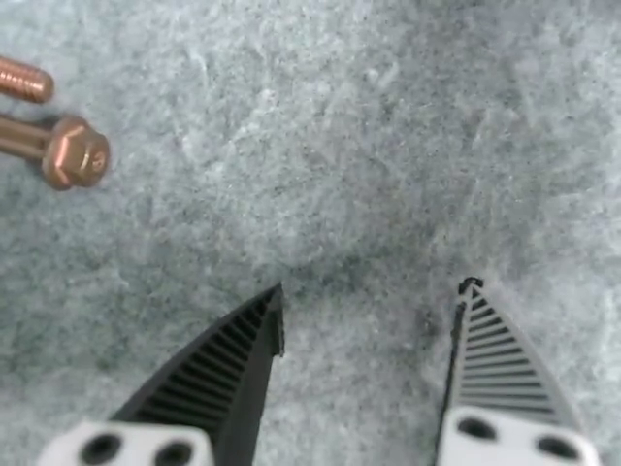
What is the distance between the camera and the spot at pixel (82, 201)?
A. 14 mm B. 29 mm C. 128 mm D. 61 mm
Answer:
C. 128 mm
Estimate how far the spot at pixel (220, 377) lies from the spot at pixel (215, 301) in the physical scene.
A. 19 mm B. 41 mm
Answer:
B. 41 mm
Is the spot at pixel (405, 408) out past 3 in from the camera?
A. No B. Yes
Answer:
B. Yes
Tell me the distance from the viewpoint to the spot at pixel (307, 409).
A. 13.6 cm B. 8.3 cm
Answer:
A. 13.6 cm
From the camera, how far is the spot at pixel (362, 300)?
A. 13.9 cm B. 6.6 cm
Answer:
A. 13.9 cm
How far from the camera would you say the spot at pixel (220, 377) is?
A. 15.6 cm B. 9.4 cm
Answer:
B. 9.4 cm
